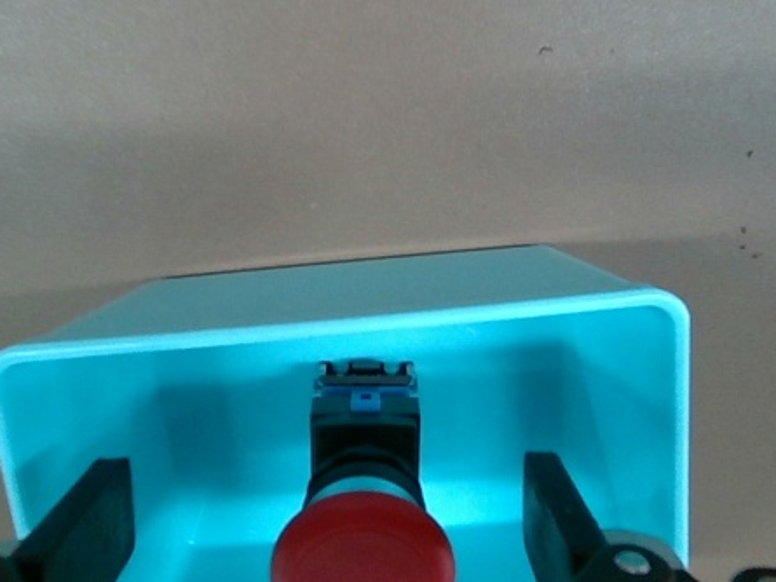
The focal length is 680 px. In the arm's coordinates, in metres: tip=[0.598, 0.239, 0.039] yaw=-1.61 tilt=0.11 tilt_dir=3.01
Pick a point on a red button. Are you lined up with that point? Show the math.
Red button: at (361, 558)
Going straight down, the gripper lands at: (331, 472)
Offset right in the image ≈ 0.008 m
Offset up in the image ≈ 0.000 m
Image right, in the arm's axes = (cos(yaw), sin(yaw)) = (cos(-1.61), sin(-1.61)) = (-0.039, -0.999)
Image up, in the arm's axes = (-sin(yaw), cos(yaw)) = (0.999, -0.039)
Move = offset right * image right + offset up * image up = 0.008 * (-0.039, -0.999) + 0.000 * (0.999, -0.039) = (0.000, -0.008) m
Target = tip + move = (0.598, 0.239) + (0.000, -0.008) = (0.598, 0.231) m
Length of the move = sqrt(0.000^2 + (-0.008)^2) = 0.008 m
Lined up (within 0.02 m)? 0.008 < 0.02, so yes
